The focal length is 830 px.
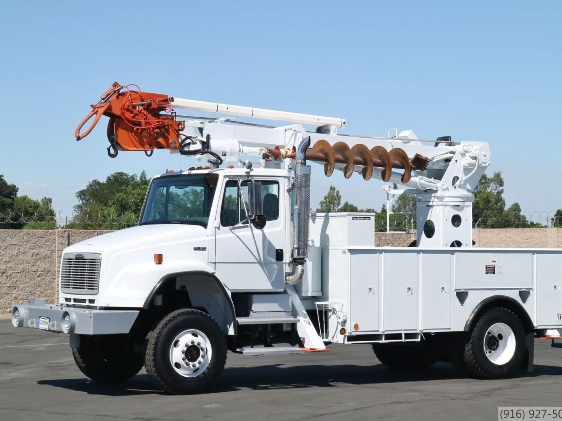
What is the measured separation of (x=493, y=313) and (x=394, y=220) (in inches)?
765

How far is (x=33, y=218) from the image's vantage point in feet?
81.2

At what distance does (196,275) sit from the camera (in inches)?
450

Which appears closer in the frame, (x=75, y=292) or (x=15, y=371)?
(x=75, y=292)

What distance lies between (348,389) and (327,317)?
109 cm

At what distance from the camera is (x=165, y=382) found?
1060 centimetres

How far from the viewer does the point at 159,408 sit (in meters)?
9.82

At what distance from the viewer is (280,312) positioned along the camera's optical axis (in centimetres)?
1195

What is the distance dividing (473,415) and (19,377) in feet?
23.3

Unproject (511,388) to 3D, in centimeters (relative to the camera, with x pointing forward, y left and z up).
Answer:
(1159, -323, -249)

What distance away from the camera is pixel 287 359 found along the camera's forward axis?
1572 cm

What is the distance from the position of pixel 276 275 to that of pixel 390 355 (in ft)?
10.7

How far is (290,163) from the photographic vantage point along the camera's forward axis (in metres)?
12.4

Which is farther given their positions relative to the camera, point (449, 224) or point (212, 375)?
point (449, 224)

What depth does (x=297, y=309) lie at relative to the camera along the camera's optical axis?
12.0 meters

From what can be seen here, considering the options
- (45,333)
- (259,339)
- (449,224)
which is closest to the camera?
(259,339)

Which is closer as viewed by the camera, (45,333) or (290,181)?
(290,181)

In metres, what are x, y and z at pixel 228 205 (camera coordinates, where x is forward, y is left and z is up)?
(11.72, 0.74, 0.07)

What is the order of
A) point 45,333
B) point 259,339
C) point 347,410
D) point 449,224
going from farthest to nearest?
1. point 45,333
2. point 449,224
3. point 259,339
4. point 347,410

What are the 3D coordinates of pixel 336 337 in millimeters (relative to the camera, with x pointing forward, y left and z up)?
(11869, -788, -1817)

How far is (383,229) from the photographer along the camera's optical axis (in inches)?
1351

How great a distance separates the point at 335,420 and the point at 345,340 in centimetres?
285

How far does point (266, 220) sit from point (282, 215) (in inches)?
10.3
